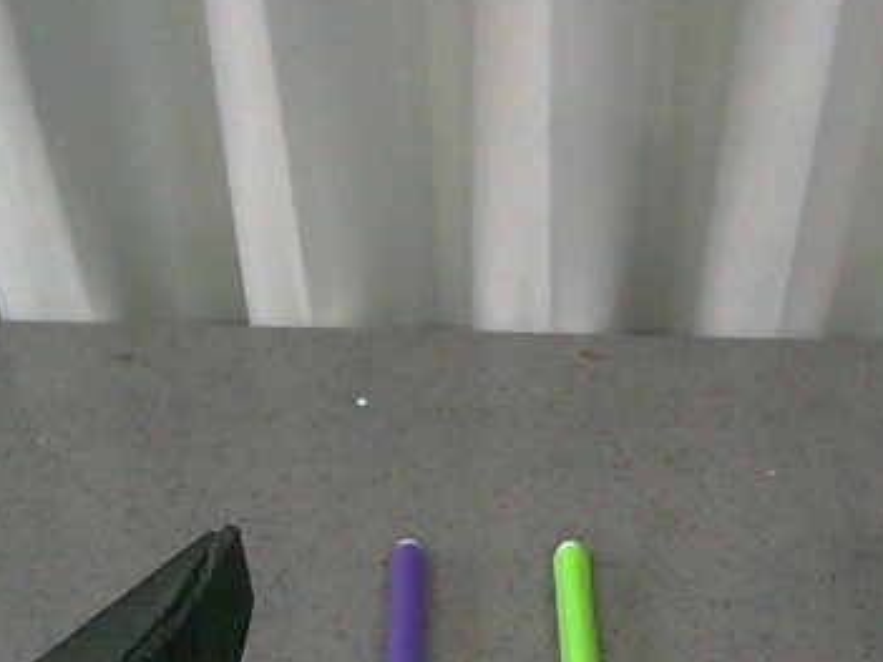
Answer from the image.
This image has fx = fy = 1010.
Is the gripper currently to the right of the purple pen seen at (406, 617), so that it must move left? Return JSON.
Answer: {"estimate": true}
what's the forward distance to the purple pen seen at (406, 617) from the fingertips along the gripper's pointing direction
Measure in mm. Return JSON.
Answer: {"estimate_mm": 234}
